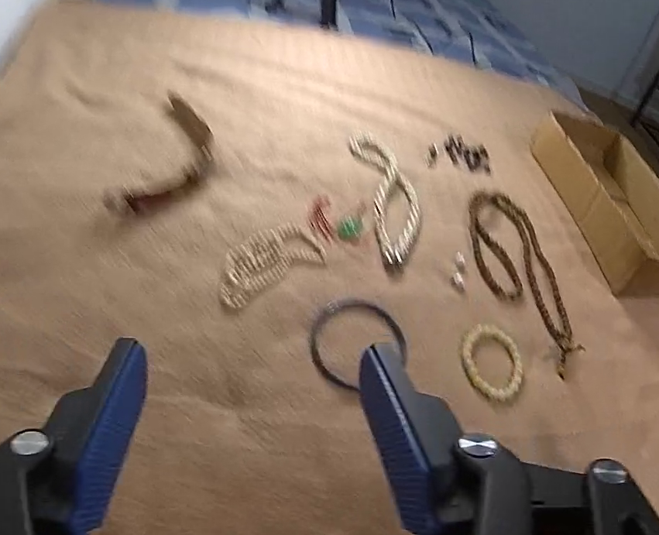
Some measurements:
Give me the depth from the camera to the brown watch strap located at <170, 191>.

36.4 centimetres.

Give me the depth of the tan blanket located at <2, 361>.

24.3 centimetres.

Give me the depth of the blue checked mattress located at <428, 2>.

102.2 centimetres.

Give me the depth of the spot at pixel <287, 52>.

58.8 centimetres.

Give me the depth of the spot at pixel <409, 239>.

40.8 centimetres.

